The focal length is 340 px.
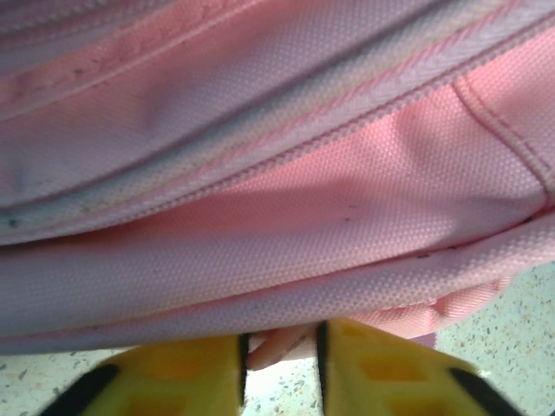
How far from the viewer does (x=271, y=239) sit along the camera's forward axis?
6.9 cm

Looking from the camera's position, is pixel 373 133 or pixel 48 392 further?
pixel 48 392

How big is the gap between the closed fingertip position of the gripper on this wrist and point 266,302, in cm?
2.8

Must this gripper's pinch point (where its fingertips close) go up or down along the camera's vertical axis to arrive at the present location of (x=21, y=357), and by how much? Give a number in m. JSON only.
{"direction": "down", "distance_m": 0.023}

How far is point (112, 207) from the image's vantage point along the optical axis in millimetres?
67

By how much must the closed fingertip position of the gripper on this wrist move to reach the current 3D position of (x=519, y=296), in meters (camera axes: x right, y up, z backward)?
(0.164, -0.027, -0.135)

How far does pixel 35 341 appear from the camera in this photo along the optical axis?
0.235ft

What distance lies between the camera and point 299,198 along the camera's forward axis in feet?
0.246

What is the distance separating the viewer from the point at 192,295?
68mm

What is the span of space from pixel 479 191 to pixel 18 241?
0.316ft

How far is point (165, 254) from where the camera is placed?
0.068 meters

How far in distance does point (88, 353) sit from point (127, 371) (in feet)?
0.304

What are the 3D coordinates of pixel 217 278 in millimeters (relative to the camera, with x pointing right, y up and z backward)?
(-12, -14, -67)

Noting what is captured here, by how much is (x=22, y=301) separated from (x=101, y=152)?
3.3cm

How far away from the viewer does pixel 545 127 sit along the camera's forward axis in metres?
0.068

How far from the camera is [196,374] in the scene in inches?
2.43

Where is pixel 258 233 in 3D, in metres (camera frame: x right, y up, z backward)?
(-0.004, -0.005, -0.070)

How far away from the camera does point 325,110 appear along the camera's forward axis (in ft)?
0.206

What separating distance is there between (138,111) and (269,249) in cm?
3.8

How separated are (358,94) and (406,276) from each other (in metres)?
0.037

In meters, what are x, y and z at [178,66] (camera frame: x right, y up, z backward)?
(-0.019, 0.028, -0.066)

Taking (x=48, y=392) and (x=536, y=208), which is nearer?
(x=536, y=208)

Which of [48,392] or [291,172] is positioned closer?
[291,172]

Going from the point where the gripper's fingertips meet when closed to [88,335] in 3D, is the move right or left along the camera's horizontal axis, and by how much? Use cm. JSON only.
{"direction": "left", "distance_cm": 4.1}
